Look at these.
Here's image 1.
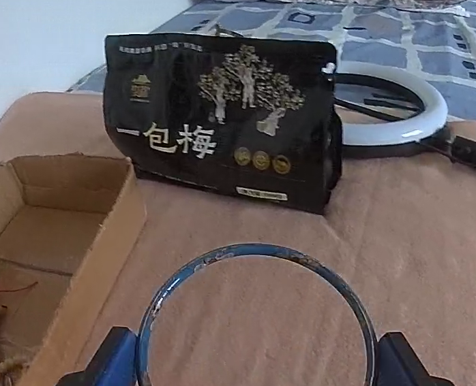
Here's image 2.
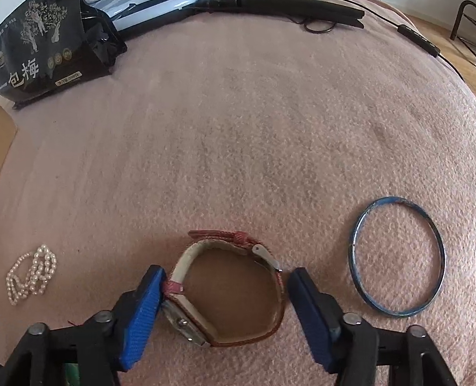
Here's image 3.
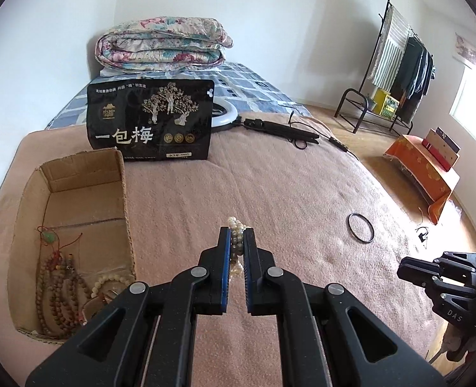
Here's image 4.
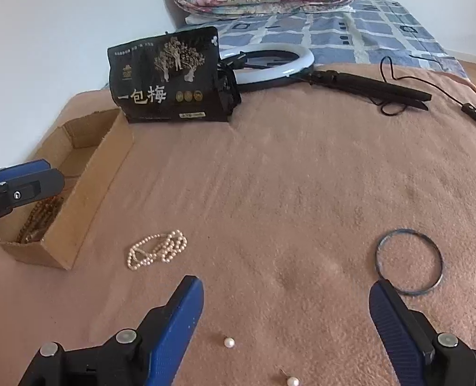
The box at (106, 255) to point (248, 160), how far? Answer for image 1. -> 14.6 centimetres
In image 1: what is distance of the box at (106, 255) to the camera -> 30.3 centimetres
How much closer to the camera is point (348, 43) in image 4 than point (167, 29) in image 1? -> 29.3 centimetres
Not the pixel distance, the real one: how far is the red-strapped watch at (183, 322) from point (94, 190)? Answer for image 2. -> 11.6 centimetres
